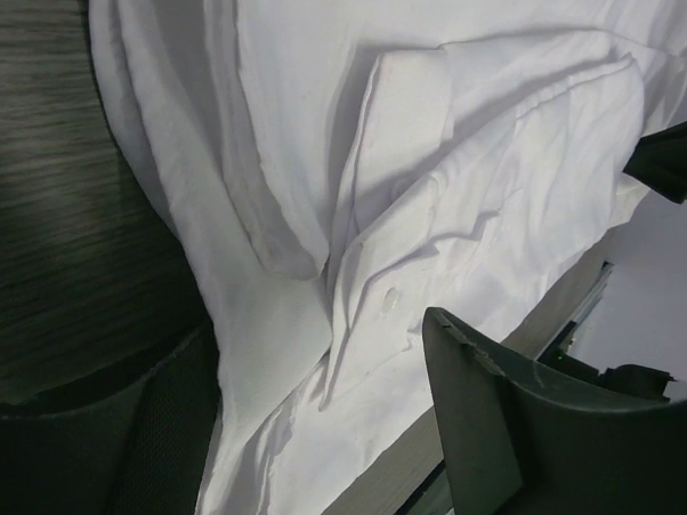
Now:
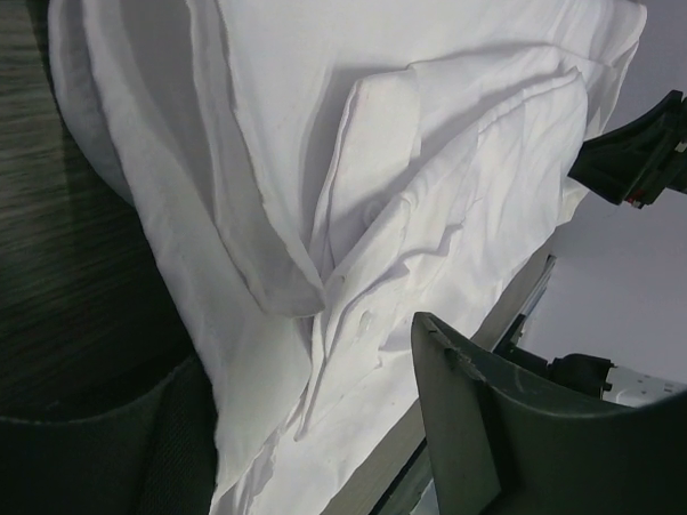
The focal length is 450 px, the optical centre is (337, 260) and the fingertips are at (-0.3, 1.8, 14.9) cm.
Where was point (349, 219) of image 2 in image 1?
[376, 195]
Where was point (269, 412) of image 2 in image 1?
[284, 369]
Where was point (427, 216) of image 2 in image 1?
[459, 199]
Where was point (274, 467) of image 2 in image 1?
[293, 428]
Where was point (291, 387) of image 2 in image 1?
[308, 350]
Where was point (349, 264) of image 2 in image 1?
[369, 234]
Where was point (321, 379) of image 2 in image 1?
[344, 351]
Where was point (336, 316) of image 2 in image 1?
[358, 287]
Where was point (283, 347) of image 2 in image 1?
[297, 308]
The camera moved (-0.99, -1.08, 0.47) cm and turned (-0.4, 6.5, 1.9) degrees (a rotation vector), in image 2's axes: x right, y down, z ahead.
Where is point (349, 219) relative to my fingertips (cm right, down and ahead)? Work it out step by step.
In image 1: (376, 195)
Lens distortion: small
With the camera's turn undone = (376, 195) rotated by (0.4, -6.5, -1.9) degrees = (323, 192)
Disparity in y = 192 - 219 = -27 px
Pixels from centre = 192 - 260 = -68 px
Depth = (focal length × move down - pixels from centre × move ahead) / disparity = (450 × (-1.08) - (-68) × 0.47) / (-27) = (-486 - (-31.96)) / (-27) = -454.04 / (-27) = 16.8 cm
Right of the camera = (x - centre x) × depth / focal length = (349 - 337) × 16.8 / 450 = 0.4 cm
Down from the camera = (y - centre y) × depth / focal length = (219 - 260) × 16.8 / 450 = -1.5 cm
From the fingertips = (right, down, depth) - fingertips = (0.4, -1.5, 16.8) - (-0.3, 1.8, 14.9) = (0.7, -3.3, 1.9) cm
Would the fingertips close on that exact spot? no
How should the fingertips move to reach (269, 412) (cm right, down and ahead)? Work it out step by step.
In image 1: (284, 369)
Lens distortion: small
With the camera's turn undone = (284, 369) rotated by (0.4, -6.5, -1.9) degrees = (235, 370)
Disparity in y = 370 - 412 = -42 px
Pixels from centre = 370 - 260 = 110 px
Depth = (focal length × move down - pixels from centre × move ahead) / disparity = (450 × (-1.08) - 110 × 0.47) / (-42) = (-486 - 51.7) / (-42) = -537.7 / (-42) = 12.8 cm
Right of the camera = (x - centre x) × depth / focal length = (269 - 337) × 12.8 / 450 = -1.9 cm
Down from the camera = (y - centre y) × depth / focal length = (412 - 260) × 12.8 / 450 = 4.3 cm
From the fingertips = (right, down, depth) - fingertips = (-1.9, 4.3, 12.8) - (-0.3, 1.8, 14.9) = (-1.6, 2.5, -2.1) cm
Would the fingertips close on that exact spot? maybe
